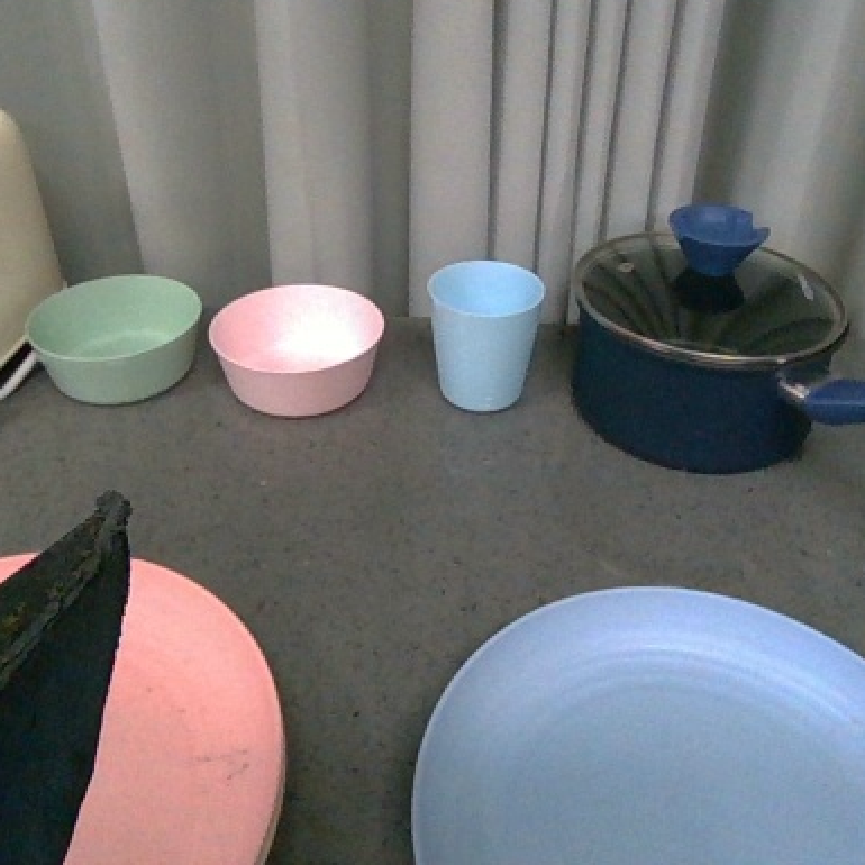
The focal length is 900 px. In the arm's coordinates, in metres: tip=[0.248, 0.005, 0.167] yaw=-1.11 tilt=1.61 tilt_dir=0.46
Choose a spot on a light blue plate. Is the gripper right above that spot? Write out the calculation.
Light blue plate: at (634, 724)
Where the gripper would land: below the picture
Gap right in the picture ≈ 0.077 m
Gap up in the picture ≈ 0.187 m
Picture right, in the arm's axes = (cos(yaw), sin(yaw)) = (cos(-1.11), sin(-1.11)) = (0.445, -0.896)
Picture up, in the arm's axes = (-sin(yaw), cos(yaw)) = (0.896, 0.445)
Move = gap right × picture right + gap up × picture up = 0.077 × (0.445, -0.896) + 0.187 × (0.896, 0.445) = (0.202, 0.014) m
Target = tip + move = (0.248, 0.005) + (0.202, 0.014) = (0.450, 0.019) m
Length of the move = √(0.202² + 0.014²) = 0.202 m
Lined up (within 0.02 m)? 0.202 ≥ 0.02, so no
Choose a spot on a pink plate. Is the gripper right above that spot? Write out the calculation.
Pink plate: at (185, 787)
Where the gripper would land: below the picture
Gap right in the picture ≈ -0.109 m
Gap up in the picture ≈ 0.150 m
Picture right, in the arm's axes = (cos(yaw), sin(yaw)) = (cos(-1.11), sin(-1.11)) = (0.445, -0.896)
Picture up, in the arm's axes = (-sin(yaw), cos(yaw)) = (0.896, 0.445)
Move = gap right × picture right + gap up × picture up = -0.109 × (0.445, -0.896) + 0.150 × (0.896, 0.445) = (0.086, 0.164) m
Target = tip + move = (0.248, 0.005) + (0.086, 0.164) = (0.334, 0.169) m
Length of the move = √(0.086² + 0.164²) = 0.185 m
Lined up (within 0.02 m)? 0.185 ≥ 0.02, so no
